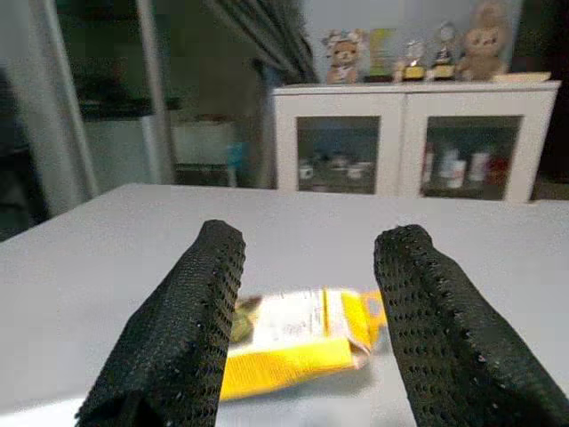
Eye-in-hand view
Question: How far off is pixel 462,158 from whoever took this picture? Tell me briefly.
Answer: Maybe 1063mm.

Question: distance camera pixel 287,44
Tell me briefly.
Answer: Approximately 1262mm.

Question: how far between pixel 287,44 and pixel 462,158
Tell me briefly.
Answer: Estimated: 699mm.

